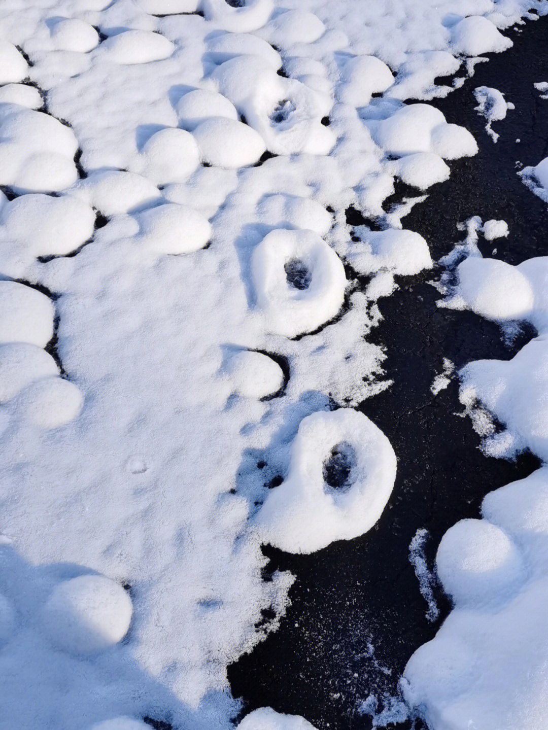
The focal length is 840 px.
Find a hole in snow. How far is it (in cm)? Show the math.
Location: (338, 466)
Endpoints: (334, 488), (344, 442)
Size in pixels = √((344 - 334)² + (488 - 442)²) = 47 px
Physical size ≈ 8.1 cm
Depth = focal length · physical size / size in pixels = 840 · 8.1 / 47 = 144.8 cm
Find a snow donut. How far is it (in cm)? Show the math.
Location: (330, 482)
Endpoints: (281, 548), (374, 424)
Size in pixels = √((374 - 281)² + (548 - 424)²) = 155 px
Physical size ≈ 25.7 cm
Depth = focal length · physical size / size in pixels = 840 · 25.7 / 155 = 139.3 cm
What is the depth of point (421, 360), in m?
1.620
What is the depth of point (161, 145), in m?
1.833
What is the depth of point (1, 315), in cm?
152.1
